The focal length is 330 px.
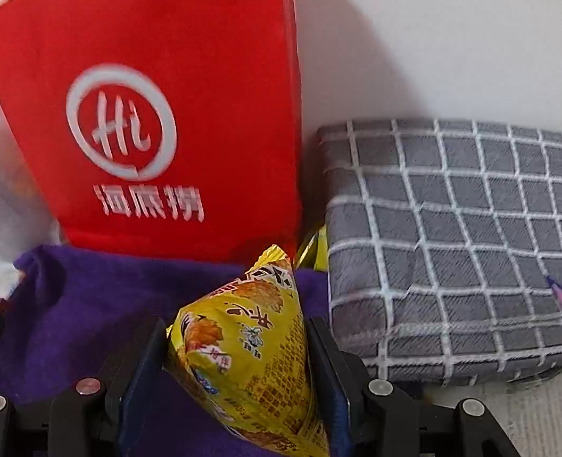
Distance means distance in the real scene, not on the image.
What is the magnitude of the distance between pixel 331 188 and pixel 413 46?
156 mm

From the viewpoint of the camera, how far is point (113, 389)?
0.210 feet

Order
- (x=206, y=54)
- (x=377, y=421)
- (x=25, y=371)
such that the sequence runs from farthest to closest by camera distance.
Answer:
(x=25, y=371) > (x=206, y=54) > (x=377, y=421)

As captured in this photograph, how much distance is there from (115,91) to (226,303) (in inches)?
6.27

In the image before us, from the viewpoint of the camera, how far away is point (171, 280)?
0.846 ft

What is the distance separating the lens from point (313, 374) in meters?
0.098

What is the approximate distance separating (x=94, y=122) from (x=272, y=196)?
0.133 meters

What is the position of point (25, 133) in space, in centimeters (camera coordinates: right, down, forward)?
(-20.0, -7.9, 19.4)

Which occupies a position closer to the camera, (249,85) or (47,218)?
(249,85)

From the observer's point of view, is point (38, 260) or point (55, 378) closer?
point (55, 378)

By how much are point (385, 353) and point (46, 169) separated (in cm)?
28.7

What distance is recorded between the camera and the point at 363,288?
0.202 m

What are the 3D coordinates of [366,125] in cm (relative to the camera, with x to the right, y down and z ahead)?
(8.3, -9.7, 29.4)

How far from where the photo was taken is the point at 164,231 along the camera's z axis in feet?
0.823

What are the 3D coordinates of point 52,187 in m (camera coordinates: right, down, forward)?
(-0.196, -0.038, 0.233)

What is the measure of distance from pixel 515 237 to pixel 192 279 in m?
0.282

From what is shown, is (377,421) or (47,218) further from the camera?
(47,218)

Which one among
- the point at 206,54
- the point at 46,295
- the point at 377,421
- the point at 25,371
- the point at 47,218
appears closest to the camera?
the point at 377,421

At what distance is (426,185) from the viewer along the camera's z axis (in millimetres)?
265

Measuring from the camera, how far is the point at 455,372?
164 millimetres

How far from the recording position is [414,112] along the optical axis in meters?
0.287

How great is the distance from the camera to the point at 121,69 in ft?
0.530

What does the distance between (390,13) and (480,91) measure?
11.7cm
